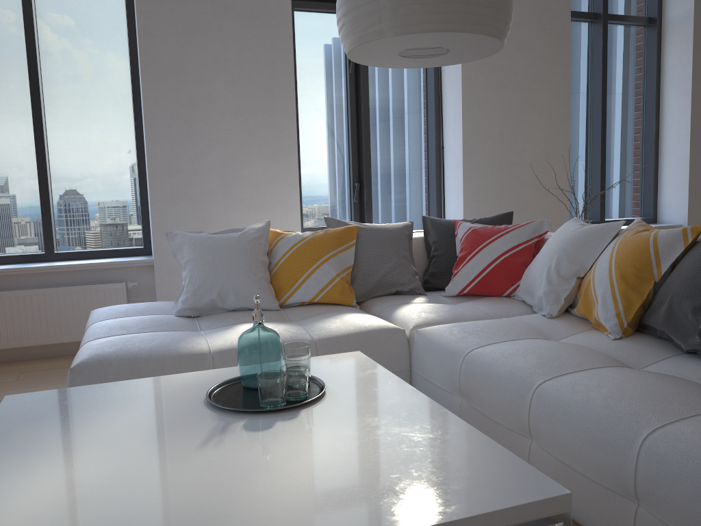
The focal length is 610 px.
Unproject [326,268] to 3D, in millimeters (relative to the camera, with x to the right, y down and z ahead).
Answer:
(-122, 26, 3052)

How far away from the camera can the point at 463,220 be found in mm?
3503

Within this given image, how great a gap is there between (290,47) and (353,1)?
2.35 metres

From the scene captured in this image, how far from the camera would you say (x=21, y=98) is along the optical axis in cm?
403

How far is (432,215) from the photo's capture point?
5076mm

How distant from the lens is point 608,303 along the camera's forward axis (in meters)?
2.28

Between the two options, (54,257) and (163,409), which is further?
(54,257)

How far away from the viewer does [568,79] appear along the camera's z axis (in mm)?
4909

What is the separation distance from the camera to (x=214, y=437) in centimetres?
139

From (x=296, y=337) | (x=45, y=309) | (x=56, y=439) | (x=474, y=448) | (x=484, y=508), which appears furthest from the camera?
(x=45, y=309)

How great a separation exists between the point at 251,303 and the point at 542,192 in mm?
2942

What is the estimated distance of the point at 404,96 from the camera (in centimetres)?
494

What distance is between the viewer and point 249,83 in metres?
4.06

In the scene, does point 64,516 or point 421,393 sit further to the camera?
point 421,393

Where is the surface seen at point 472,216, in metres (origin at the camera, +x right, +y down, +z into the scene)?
(0.95, -0.36, 4.73)

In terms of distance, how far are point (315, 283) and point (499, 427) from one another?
1.31 meters

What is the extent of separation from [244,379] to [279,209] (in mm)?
2597

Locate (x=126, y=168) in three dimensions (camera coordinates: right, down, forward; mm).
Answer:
(-1579, -665, 4288)

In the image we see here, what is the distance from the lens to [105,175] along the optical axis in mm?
4247

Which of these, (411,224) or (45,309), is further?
(45,309)

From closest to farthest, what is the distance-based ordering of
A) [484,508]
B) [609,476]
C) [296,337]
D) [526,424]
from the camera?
[484,508] → [609,476] → [526,424] → [296,337]

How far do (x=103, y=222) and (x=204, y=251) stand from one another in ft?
5.43

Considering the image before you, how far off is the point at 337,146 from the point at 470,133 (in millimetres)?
1034
